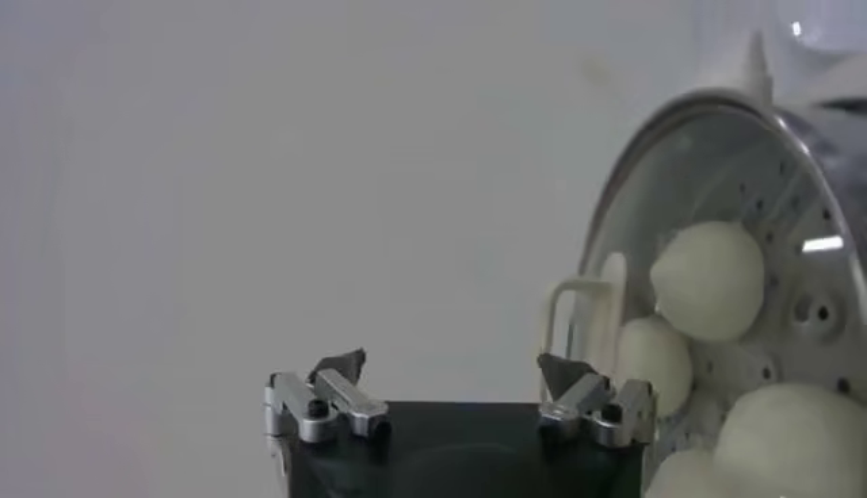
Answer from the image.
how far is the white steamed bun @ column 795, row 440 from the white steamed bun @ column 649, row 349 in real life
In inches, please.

5.8 inches

